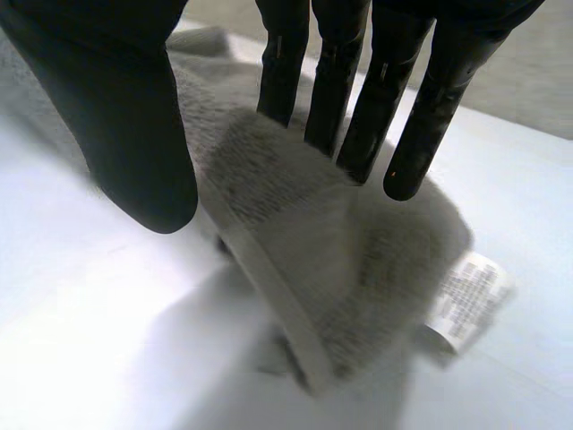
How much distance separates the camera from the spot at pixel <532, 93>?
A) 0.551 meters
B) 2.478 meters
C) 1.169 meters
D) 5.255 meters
A
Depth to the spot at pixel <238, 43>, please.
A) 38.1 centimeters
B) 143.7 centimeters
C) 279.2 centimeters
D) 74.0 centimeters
D
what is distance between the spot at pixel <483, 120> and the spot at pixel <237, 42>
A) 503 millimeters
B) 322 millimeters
A
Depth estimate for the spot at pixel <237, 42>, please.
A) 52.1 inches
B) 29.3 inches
B
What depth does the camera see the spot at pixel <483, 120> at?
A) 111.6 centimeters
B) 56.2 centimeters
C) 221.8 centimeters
B
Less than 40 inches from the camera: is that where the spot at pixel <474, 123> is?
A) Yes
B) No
A
